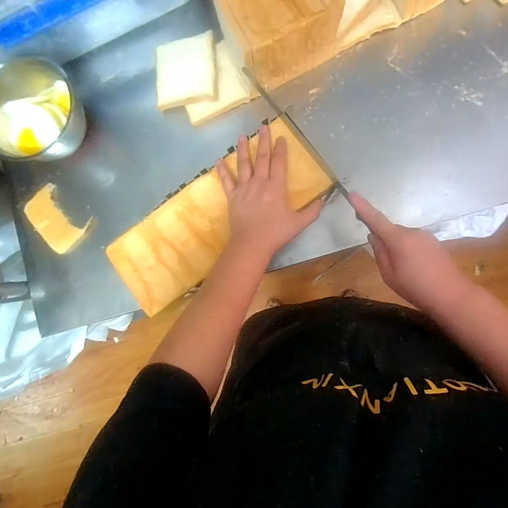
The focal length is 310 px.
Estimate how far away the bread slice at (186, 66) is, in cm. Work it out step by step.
Opposite edges: (211, 31), (160, 109)
Real size: about 16.2 cm
Size in pixels = sqrt((211 - 160)^2 + (109 - 31)^2) = 93 px
Distance from the camera = focal length * real size / size in pixels = 310 * 16.2 / 93 = 54.0 cm
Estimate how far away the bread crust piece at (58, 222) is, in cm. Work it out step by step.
Opposite edges: (33, 195), (80, 242)
Real size: about 12.2 cm
Size in pixels = sqrt((80 - 33)^2 + (242 - 195)^2) = 66 px
Distance from the camera = focal length * real size / size in pixels = 310 * 12.2 / 66 = 57.3 cm
